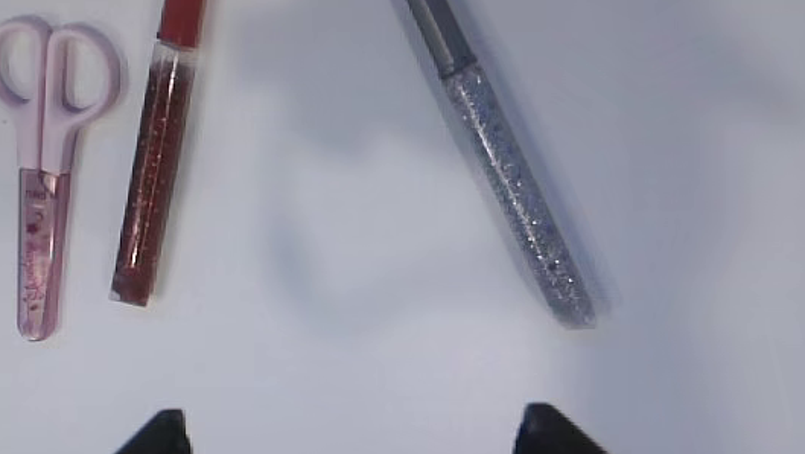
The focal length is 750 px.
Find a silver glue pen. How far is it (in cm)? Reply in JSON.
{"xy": [470, 95], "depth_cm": 24.7}
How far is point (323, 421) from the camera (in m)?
0.292
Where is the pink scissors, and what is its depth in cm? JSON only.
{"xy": [49, 124], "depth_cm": 28.0}
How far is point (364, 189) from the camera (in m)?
0.271
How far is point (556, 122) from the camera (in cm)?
25.4
